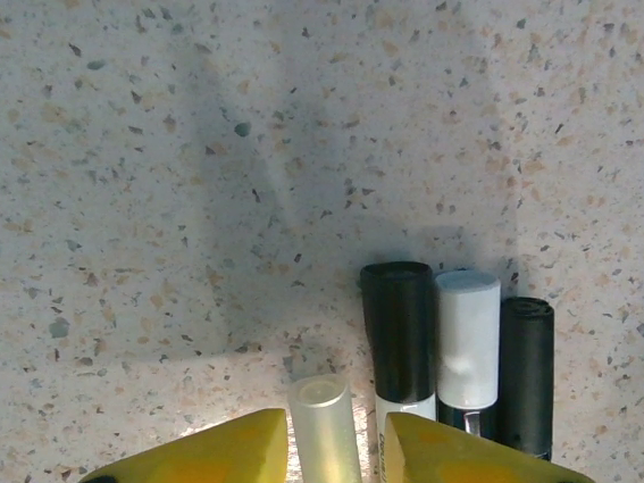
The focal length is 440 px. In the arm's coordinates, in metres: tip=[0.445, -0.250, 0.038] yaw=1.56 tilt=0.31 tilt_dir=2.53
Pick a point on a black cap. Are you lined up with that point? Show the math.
Black cap: at (399, 307)
Where the gripper would land: (326, 406)
Gap right in the image ≈ 0.016 m
Gap up in the image ≈ 0.025 m
Image right, in the arm's axes = (cos(yaw), sin(yaw)) = (cos(1.56), sin(1.56)) = (0.011, 1.000)
Image up, in the arm's axes = (-sin(yaw), cos(yaw)) = (-1.000, 0.011)
Move = gap right × image right + gap up × image up = 0.016 × (0.011, 1.000) + 0.025 × (-1.000, 0.011) = (-0.025, 0.016) m
Target = tip + move = (0.445, -0.250) + (-0.025, 0.016) = (0.420, -0.234) m
Length of the move = √((-0.025)² + 0.016²) = 0.030 m
Lined up (within 0.02 m)? 0.030 ≥ 0.02, so no
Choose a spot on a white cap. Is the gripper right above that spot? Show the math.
White cap: at (469, 294)
Where the gripper would land: (326, 406)
Gap right in the image ≈ 0.031 m
Gap up in the image ≈ 0.027 m
Image right, in the arm's axes = (cos(yaw), sin(yaw)) = (cos(1.56), sin(1.56)) = (0.011, 1.000)
Image up, in the arm's axes = (-sin(yaw), cos(yaw)) = (-1.000, 0.011)
Move = gap right × image right + gap up × image up = 0.031 × (0.011, 1.000) + 0.027 × (-1.000, 0.011) = (-0.027, 0.031) m
Target = tip + move = (0.445, -0.250) + (-0.027, 0.031) = (0.418, -0.219) m
Length of the move = √((-0.027)² + 0.031²) = 0.041 m
Lined up (within 0.02 m)? 0.041 ≥ 0.02, so no
